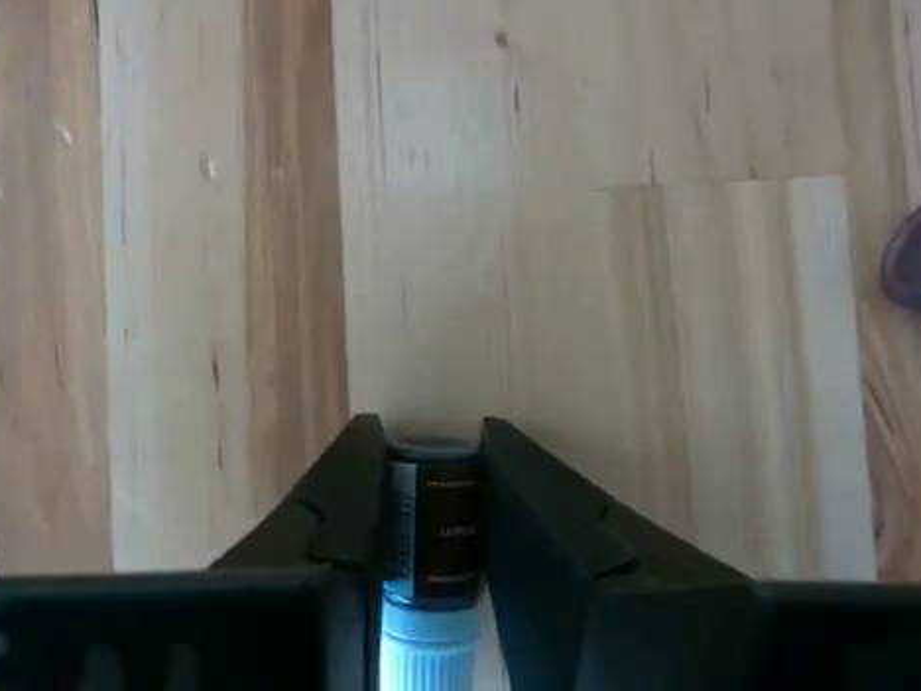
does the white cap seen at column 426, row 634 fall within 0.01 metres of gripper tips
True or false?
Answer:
False.
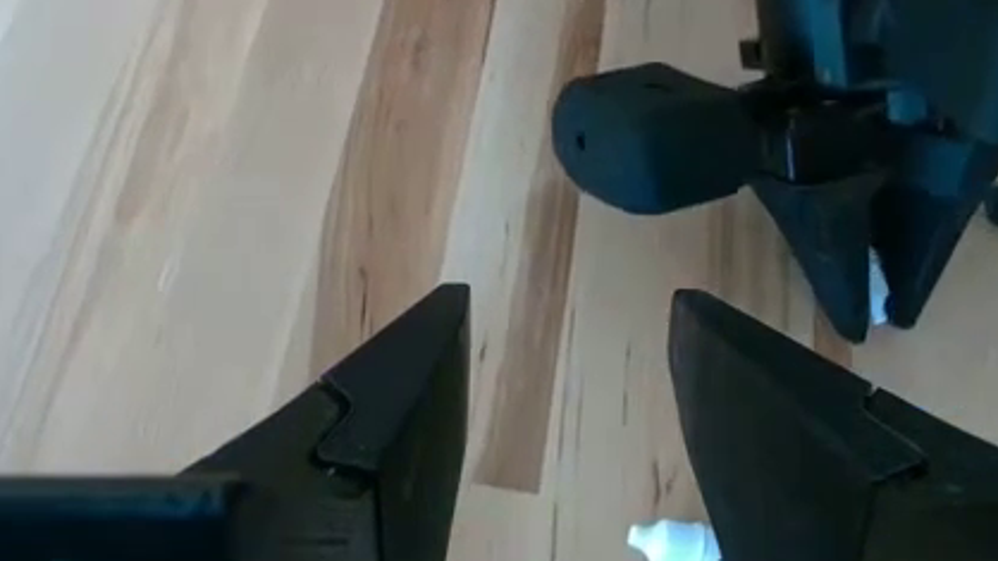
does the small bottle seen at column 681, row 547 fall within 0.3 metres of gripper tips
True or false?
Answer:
True.
